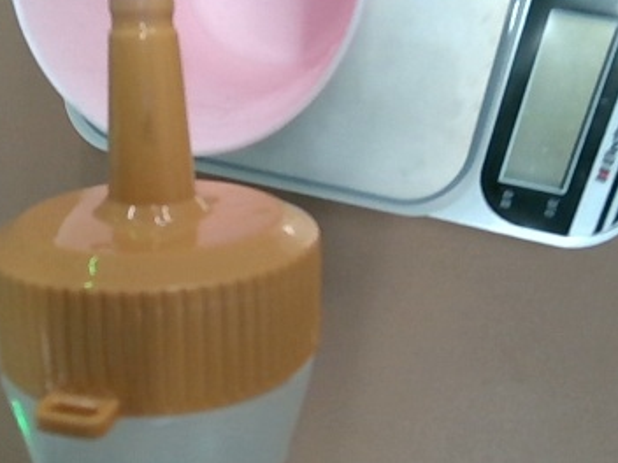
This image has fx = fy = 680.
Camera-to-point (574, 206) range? 9.2 inches
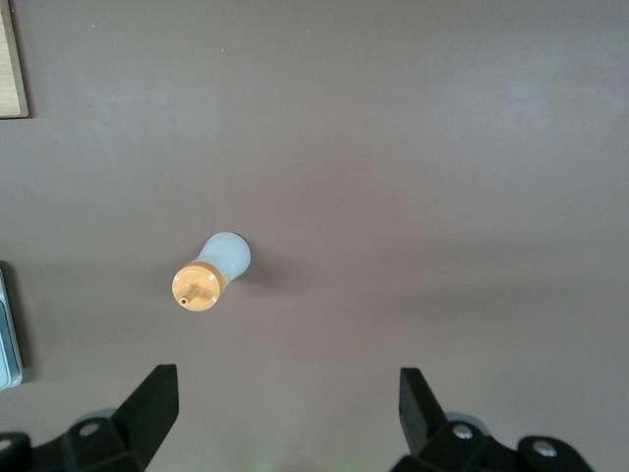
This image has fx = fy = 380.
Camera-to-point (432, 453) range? 3.6 inches
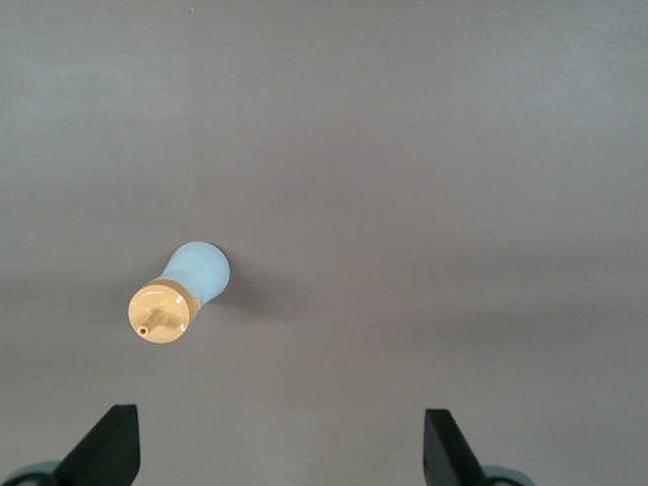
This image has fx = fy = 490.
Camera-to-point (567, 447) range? 24.5 inches
